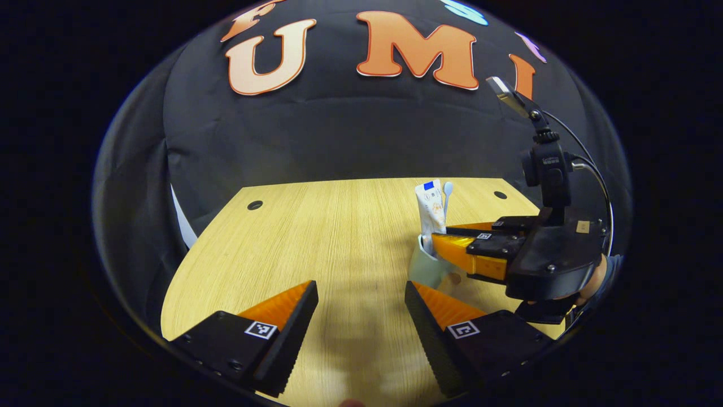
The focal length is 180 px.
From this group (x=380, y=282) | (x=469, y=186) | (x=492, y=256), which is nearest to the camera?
(x=492, y=256)

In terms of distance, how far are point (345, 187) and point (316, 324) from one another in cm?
51.9

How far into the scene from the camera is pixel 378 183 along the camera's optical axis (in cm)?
67.8

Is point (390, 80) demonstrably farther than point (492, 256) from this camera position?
Yes

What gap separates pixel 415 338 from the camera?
8.39 inches

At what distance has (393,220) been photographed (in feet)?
1.631

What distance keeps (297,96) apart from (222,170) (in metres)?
0.470

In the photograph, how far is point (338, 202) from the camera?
1.893 feet

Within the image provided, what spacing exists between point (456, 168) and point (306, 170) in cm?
60.2

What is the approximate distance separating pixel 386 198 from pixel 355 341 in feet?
1.574

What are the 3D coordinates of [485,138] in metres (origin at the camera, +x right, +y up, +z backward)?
(0.511, 0.312, -0.558)

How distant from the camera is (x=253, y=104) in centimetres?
44.2

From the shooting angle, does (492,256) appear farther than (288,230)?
No

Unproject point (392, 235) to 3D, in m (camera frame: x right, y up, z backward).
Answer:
(0.083, -0.084, -0.447)

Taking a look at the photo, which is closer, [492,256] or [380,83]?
[492,256]

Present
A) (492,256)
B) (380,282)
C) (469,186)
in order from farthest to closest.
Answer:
(469,186) > (380,282) > (492,256)

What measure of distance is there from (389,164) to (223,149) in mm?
669

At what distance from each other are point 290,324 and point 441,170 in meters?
0.740

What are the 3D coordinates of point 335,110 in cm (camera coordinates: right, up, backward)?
(-8.0, 34.9, -50.2)

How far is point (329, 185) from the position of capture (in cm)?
67.1

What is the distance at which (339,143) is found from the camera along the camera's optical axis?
590 mm

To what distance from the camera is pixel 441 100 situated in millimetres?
473

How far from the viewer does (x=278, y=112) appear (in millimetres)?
481
